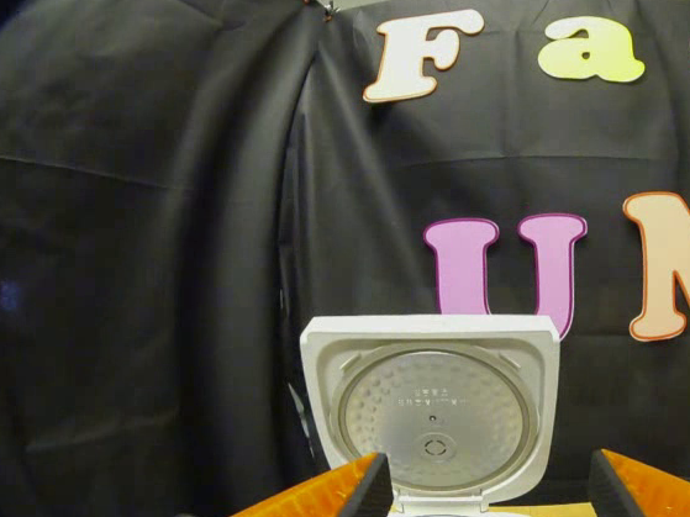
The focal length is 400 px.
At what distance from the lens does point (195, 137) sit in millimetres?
639

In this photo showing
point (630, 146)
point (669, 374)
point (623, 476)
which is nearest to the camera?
point (623, 476)

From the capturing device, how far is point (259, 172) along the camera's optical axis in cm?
77.0

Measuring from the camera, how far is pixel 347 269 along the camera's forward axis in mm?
760

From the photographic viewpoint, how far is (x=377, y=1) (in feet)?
3.527

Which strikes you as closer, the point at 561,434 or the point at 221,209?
the point at 561,434

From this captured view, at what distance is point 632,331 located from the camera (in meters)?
0.504

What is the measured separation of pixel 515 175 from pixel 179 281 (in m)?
0.609

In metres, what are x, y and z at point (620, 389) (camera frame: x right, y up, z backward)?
(0.445, -0.255, -0.507)

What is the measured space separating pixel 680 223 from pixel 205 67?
940 millimetres

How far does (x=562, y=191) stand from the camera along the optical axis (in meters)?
0.607

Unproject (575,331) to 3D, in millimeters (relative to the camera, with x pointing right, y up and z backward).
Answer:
(372, -137, -554)

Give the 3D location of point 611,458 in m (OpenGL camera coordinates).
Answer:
(0.092, -0.086, -0.104)

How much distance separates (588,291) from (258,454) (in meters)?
0.656

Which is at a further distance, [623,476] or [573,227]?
[573,227]

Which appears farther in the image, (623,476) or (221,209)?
(221,209)

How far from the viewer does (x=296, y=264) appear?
78.6 cm

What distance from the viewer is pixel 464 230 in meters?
0.665

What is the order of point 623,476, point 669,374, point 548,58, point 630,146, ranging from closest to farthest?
point 623,476
point 669,374
point 630,146
point 548,58

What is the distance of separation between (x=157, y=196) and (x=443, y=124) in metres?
0.568

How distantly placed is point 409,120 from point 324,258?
1.234 ft

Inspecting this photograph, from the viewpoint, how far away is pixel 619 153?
22.59 inches

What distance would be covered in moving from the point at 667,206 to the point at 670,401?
0.404 meters
